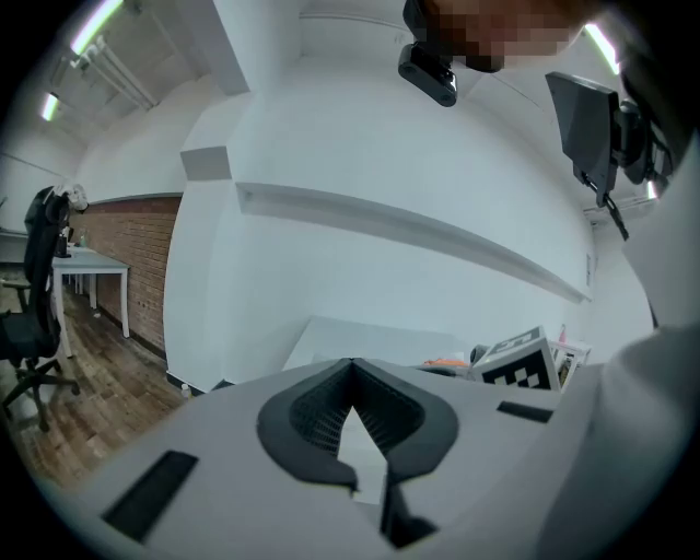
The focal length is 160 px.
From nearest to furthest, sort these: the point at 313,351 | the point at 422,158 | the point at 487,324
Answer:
1. the point at 313,351
2. the point at 422,158
3. the point at 487,324

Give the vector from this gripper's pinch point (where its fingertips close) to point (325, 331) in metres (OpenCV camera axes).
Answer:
(-0.134, 0.212, 0.697)

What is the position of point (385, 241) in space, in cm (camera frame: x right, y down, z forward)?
(23.7, -25.8, 107.6)

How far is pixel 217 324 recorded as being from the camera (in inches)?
35.43

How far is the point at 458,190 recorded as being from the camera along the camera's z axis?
0.950m

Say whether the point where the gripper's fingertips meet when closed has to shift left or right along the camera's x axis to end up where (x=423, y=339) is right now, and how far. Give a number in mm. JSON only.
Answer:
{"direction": "right", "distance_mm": 446}

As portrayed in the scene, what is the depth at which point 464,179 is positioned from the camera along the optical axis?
3.126 ft

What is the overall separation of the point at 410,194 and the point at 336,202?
0.470m

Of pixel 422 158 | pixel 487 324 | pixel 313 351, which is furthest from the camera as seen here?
pixel 487 324

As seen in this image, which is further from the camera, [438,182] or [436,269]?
[436,269]

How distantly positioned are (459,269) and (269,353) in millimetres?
1540

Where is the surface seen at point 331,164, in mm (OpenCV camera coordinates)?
(-110, -691, 869)

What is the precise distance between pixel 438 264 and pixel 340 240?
72.1 centimetres

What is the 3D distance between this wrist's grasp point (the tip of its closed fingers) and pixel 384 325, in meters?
1.050

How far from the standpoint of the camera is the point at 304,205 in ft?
3.334

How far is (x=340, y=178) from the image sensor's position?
0.877 m

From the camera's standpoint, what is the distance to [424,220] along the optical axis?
0.986 m

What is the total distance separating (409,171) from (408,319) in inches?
39.52

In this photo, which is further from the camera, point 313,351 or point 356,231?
point 356,231

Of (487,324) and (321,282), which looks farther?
(487,324)

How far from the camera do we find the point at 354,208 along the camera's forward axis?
1.039m

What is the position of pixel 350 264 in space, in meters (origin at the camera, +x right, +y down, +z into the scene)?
(0.002, -0.100, 1.061)

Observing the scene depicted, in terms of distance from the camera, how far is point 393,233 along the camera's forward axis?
107.9 centimetres

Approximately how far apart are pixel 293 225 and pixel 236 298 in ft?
2.064

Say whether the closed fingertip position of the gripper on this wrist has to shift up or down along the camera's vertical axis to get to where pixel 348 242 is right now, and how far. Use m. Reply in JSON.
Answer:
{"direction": "up", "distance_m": 0.297}

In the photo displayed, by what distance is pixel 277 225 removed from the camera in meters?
1.008

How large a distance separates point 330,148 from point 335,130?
6.27 inches
